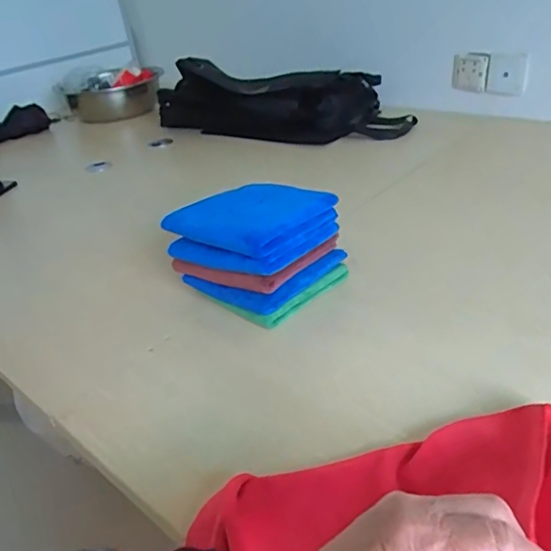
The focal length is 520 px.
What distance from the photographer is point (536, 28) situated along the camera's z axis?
1397 mm

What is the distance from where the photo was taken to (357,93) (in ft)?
4.651

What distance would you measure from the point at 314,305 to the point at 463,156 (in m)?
0.526

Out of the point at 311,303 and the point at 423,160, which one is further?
the point at 423,160

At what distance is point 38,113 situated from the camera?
6.204ft

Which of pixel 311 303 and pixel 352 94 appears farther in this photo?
pixel 352 94

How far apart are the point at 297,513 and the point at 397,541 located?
0.209 metres

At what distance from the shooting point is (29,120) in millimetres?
1877

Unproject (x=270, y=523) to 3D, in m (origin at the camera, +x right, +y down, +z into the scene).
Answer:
(-0.004, 0.200, 0.415)

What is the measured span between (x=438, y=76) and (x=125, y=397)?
52.79 inches

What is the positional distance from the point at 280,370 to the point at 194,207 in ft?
0.826

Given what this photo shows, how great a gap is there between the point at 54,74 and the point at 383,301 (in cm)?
231.8

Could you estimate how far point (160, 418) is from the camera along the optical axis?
588 millimetres

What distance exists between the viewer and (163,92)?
5.204 feet

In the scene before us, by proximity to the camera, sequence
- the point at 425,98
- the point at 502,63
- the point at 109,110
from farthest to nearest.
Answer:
the point at 109,110
the point at 425,98
the point at 502,63

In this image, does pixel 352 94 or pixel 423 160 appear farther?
pixel 352 94

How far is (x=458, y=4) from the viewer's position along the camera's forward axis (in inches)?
52.52

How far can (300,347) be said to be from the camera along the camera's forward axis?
0.623 metres

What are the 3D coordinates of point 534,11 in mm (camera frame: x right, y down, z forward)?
(685, -699, 1364)

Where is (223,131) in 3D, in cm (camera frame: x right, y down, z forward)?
(-16.1, -44.8, 160.0)

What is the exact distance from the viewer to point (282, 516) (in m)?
0.421

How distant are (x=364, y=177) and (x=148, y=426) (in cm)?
78.2

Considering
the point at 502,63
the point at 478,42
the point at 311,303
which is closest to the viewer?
the point at 311,303
